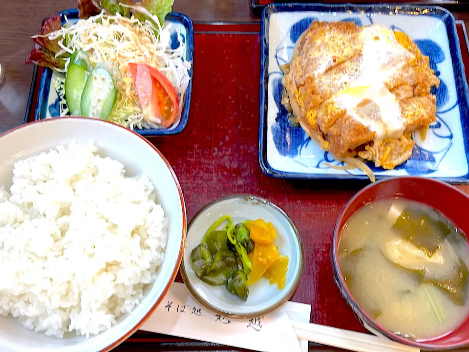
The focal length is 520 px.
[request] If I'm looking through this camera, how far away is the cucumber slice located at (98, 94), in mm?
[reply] 419 mm
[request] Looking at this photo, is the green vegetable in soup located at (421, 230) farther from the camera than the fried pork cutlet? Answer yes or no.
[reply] no
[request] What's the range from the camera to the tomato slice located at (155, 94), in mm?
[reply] 428 mm
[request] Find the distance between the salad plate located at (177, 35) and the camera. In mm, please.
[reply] 460 mm
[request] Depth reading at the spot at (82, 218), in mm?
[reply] 344 mm
